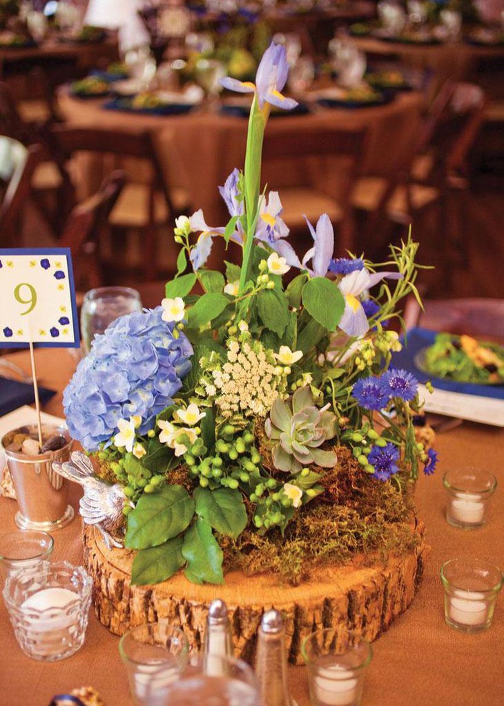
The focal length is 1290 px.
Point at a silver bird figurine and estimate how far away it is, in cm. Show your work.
Position in the image: (96, 497)
Edge pixels: (70, 456), (122, 545)
Size in pixels = √((122 - 70)² + (545 - 456)²) = 103 px
Physical size ≈ 9.7 cm
Distance = focal length × physical size / size in pixels = 1290 × 9.7 / 103 = 121.5 cm
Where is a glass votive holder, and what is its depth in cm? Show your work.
Position in the image: (468, 496)
Edge pixels: (463, 527), (472, 467)
Size in pixels = √((472 - 463)² + (527 - 467)²) = 61 px
Physical size ≈ 6.5 cm
Distance = focal length × physical size / size in pixels = 1290 × 6.5 / 61 = 137.5 cm
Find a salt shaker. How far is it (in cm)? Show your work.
Position in the image: (217, 637)
Edge pixels: (215, 675), (219, 599)
Size in pixels = √((219 - 215)² + (675 - 599)²) = 76 px
Physical size ≈ 6.4 cm
Distance = focal length × physical size / size in pixels = 1290 × 6.4 / 76 = 108.6 cm
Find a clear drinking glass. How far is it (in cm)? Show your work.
Position in the image: (105, 310)
Edge pixels: (81, 330), (131, 289)
Size in pixels = √((131 - 81)² + (330 - 289)²) = 65 px
Physical size ≈ 8.4 cm
Distance = focal length × physical size / size in pixels = 1290 × 8.4 / 65 = 166.7 cm
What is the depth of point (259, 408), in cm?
117.4
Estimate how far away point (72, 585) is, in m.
1.196
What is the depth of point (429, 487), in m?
1.460
